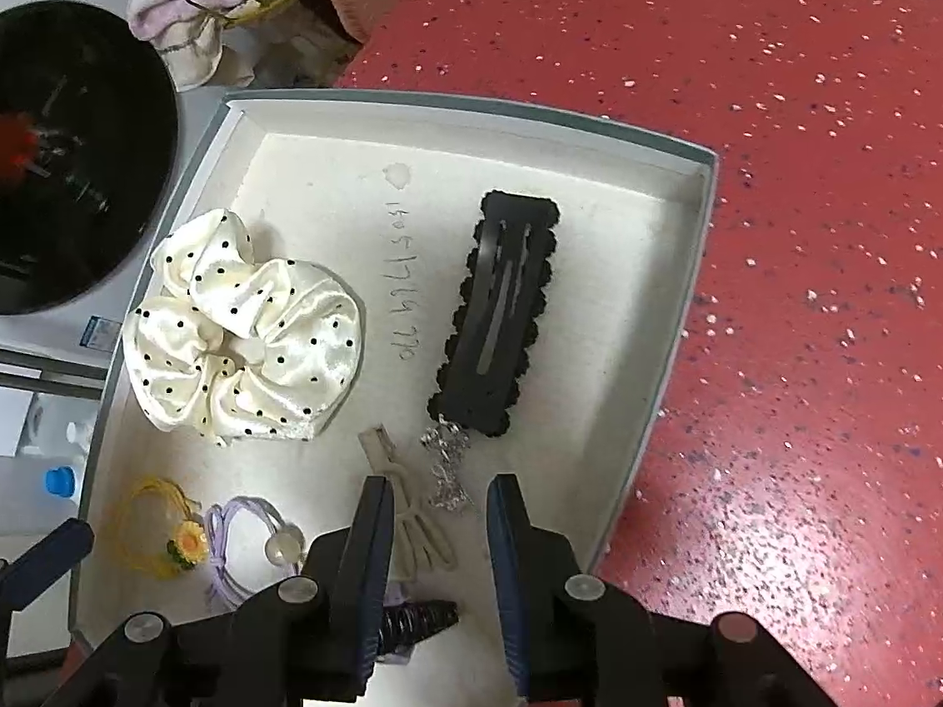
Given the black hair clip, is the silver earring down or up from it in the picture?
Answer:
Down.
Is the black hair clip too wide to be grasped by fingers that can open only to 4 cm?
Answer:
Nope.
